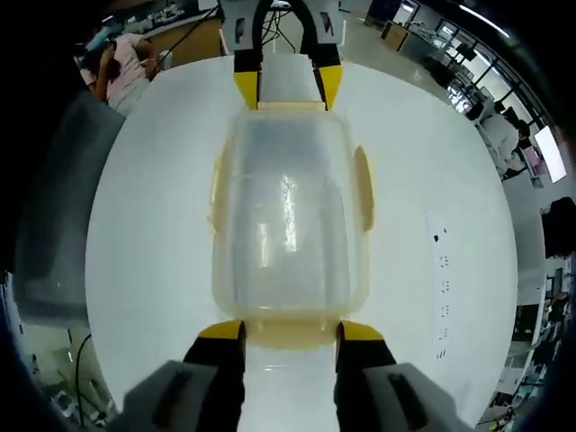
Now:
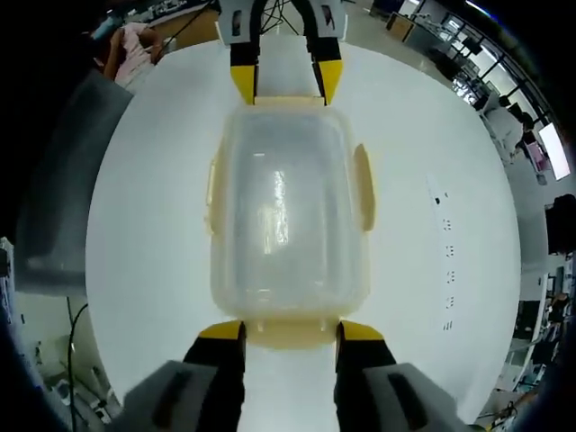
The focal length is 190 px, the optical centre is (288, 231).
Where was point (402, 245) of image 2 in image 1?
[396, 262]
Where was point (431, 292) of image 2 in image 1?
[426, 303]
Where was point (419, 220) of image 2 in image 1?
[413, 235]
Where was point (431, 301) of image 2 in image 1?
[426, 311]
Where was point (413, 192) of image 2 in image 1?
[407, 207]
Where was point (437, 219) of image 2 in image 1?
[431, 231]
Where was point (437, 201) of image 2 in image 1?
[431, 213]
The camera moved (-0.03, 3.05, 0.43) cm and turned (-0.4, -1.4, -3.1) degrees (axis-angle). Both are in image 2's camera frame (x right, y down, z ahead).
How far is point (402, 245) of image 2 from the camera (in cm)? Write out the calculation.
Same point in image 1: (396, 262)
Lens distortion: too large to triangulate
Depth ≈ 21.7 cm
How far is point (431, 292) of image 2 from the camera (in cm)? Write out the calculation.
Same point in image 1: (426, 303)
Lens distortion: too large to triangulate
Depth ≈ 21.1 cm
